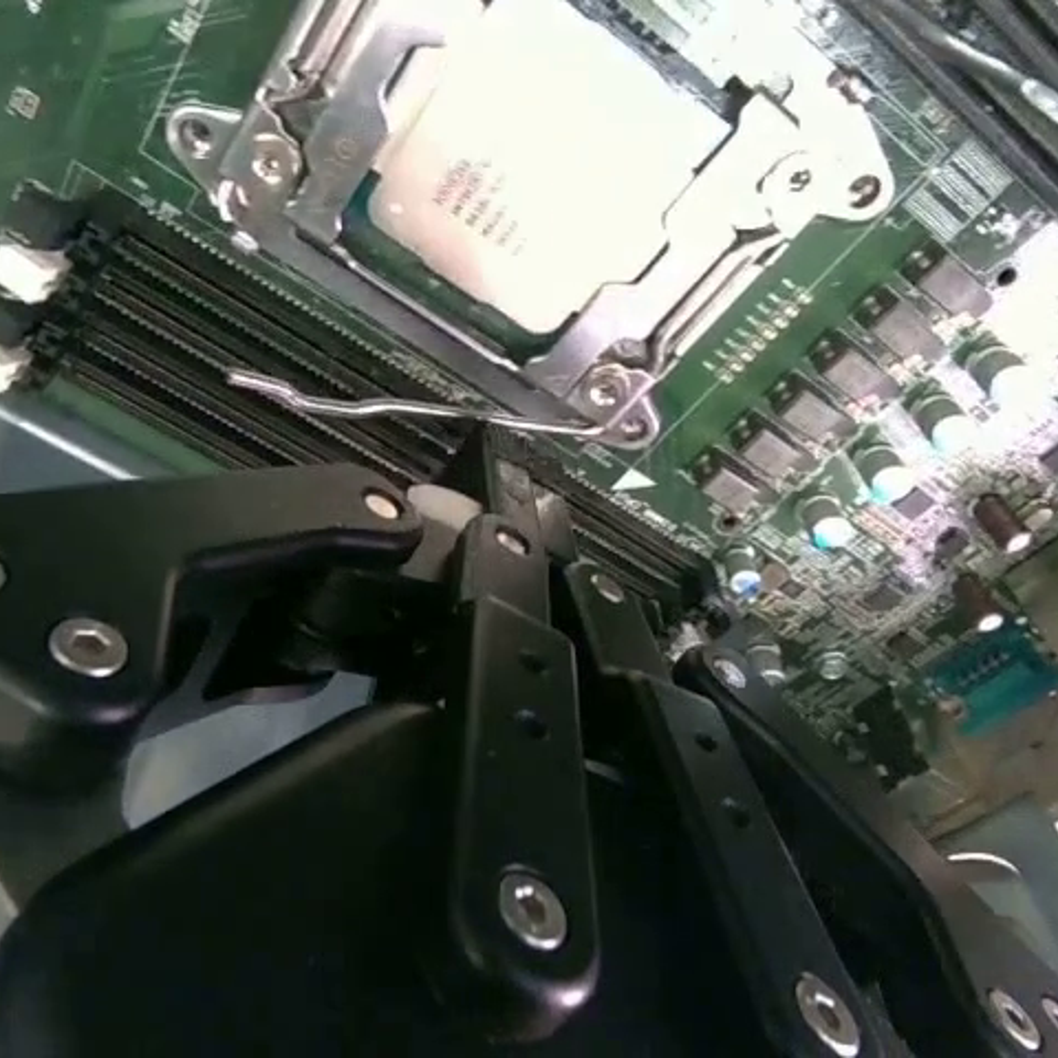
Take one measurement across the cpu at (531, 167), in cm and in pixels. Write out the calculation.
Physical size ≈ 4.4 cm
Edges: (448, 279), (623, 44)
Apparent size = √((623 - 448)² + (279 - 44)²) = 293 px
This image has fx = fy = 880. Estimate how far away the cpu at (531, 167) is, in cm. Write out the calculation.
Depth = focal length × physical size / apparent size = 880 × 4.4 / 293 = 13.2 cm
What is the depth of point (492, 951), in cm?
6.0
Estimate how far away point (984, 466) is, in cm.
17.6
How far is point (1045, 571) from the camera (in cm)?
18.6
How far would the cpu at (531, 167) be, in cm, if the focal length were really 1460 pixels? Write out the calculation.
Depth = focal length × physical size / apparent size = 1460 × 4.4 / 293 = 21.9 cm
